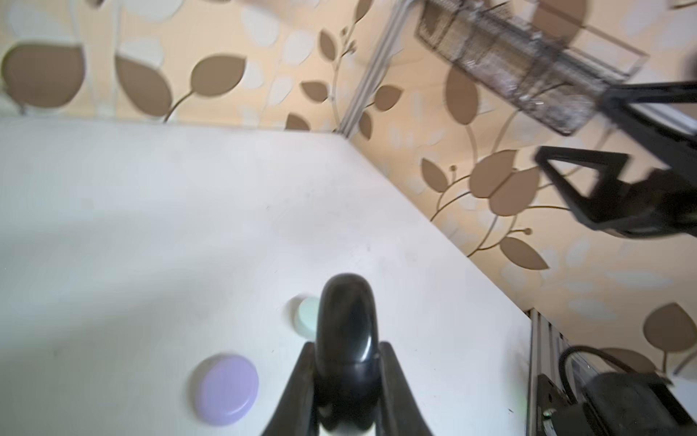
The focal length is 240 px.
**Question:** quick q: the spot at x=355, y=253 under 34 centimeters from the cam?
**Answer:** nope

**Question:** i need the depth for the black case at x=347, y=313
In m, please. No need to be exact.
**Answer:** 0.08 meters

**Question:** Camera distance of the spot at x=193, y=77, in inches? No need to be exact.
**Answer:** 17 inches

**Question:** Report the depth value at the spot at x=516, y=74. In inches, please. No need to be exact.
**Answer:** 19 inches

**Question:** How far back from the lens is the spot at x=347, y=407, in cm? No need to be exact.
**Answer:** 7 centimeters

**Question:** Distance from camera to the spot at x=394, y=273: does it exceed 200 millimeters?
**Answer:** yep

